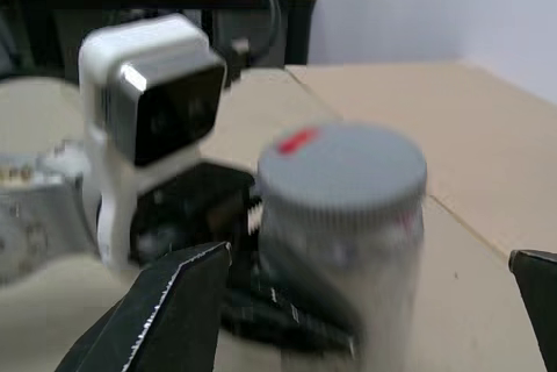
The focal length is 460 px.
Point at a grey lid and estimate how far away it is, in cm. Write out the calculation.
Position in the image: (347, 173)
Opposite edges: (259, 168), (425, 179)
Size in the image = √((425 - 259)² + (179 - 168)²) = 166 px
Real size ≈ 5.3 cm
Depth = focal length · real size / size in the image = 460 · 5.3 / 166 = 14.7 cm
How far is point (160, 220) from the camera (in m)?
0.185
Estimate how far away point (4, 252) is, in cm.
21.3
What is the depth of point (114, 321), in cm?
6.4
